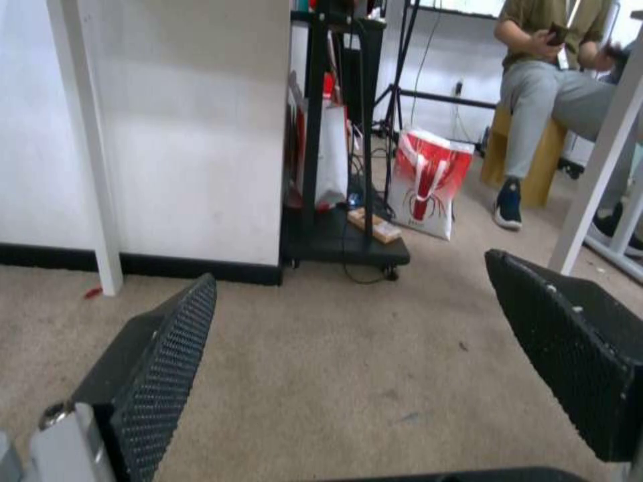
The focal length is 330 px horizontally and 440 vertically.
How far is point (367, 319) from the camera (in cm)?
88.7
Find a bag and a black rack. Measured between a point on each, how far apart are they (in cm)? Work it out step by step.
Bag: pixel (432, 163), depth ≈ 127.9 cm
Black rack: pixel (313, 236), depth ≈ 104.6 cm
Difference across the image ≈ 50.9 cm
Depth difference = 127.9 - 104.6 = 23.3 cm
Total distance = √(difference across the image² + depth difference²) = √(50.9² + 23.3²) = 56.0 cm
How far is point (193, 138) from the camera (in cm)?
79.7
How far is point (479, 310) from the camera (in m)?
0.996
